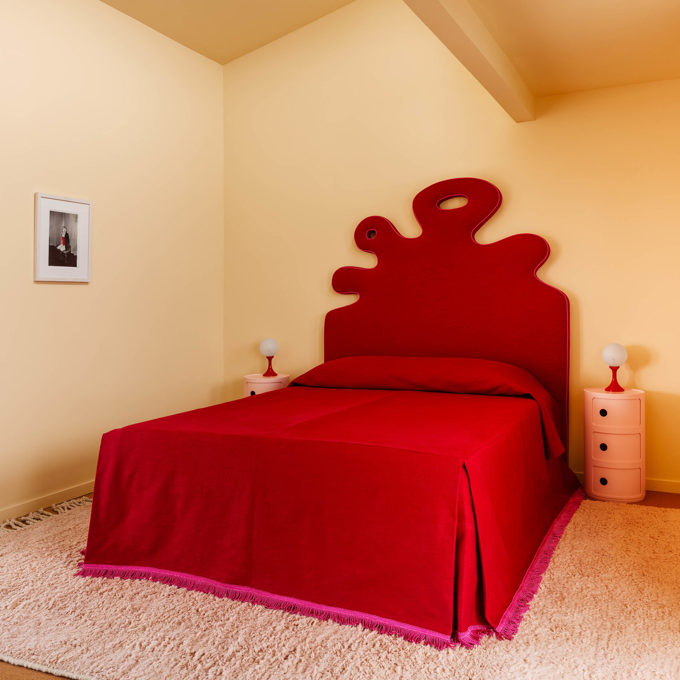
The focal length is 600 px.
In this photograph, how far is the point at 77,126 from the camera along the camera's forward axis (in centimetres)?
329

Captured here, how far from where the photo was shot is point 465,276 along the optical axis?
141 inches

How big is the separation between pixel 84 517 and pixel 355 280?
82.7 inches

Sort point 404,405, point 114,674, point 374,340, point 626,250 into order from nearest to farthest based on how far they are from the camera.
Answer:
point 114,674 → point 404,405 → point 626,250 → point 374,340

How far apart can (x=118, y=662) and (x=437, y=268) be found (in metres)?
2.68

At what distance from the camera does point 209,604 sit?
1942mm

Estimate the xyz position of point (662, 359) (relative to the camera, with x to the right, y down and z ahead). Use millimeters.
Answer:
(1706, 105, 3180)

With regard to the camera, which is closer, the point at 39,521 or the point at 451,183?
the point at 39,521

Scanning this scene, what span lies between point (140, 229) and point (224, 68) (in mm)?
1562

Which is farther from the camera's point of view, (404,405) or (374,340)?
(374,340)

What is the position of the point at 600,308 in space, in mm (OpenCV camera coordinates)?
(1438, -175, 3309)

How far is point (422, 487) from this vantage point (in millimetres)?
1774

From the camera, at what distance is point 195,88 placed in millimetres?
4164

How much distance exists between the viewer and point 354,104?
3975mm

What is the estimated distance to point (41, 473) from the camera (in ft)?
10.2

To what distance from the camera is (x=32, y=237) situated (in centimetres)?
306

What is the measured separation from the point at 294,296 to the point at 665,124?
243 centimetres

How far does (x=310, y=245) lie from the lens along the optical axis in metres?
4.13

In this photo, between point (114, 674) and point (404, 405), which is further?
point (404, 405)

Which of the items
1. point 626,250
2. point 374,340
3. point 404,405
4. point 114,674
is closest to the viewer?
point 114,674

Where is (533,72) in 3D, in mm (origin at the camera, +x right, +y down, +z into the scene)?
(990, -1370, 3070)

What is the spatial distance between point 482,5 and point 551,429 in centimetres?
187

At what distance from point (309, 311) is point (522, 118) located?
180 centimetres
